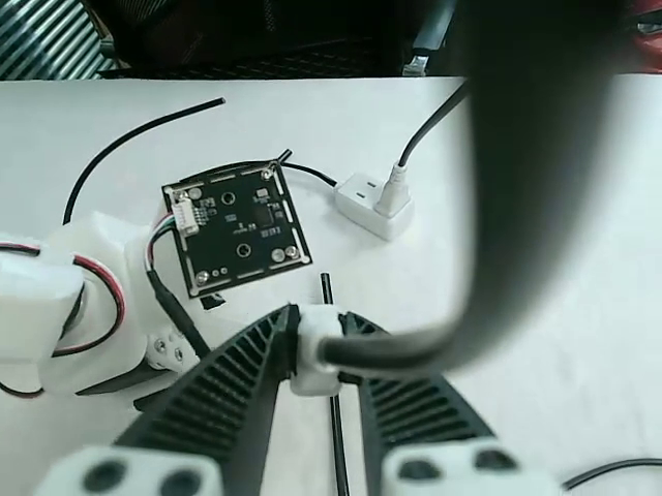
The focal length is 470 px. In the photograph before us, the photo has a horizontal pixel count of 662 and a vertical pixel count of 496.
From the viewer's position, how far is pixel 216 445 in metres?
0.081

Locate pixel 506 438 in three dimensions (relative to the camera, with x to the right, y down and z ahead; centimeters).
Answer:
(8.4, 9.6, 23.7)

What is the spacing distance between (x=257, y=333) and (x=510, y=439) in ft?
0.578

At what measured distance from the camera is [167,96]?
0.435 metres

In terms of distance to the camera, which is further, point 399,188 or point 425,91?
point 425,91

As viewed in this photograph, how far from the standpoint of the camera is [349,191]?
318mm

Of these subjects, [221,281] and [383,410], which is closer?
[383,410]

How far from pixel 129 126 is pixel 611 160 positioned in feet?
1.288

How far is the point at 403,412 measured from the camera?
0.294 ft

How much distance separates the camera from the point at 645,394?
0.804 ft

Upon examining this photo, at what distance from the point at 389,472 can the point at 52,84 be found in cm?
53.0

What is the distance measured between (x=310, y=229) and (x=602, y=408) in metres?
0.202

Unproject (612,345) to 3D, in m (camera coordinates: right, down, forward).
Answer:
(0.152, 0.054, 0.262)

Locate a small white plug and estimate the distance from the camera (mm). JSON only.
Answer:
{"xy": [316, 357], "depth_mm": 123}

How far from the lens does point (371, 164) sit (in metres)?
0.357

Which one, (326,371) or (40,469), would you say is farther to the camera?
(40,469)

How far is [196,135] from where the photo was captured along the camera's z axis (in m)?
0.396

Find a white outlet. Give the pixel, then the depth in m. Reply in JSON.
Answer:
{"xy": [372, 203], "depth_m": 0.315}

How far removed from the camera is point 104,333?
7.30 inches
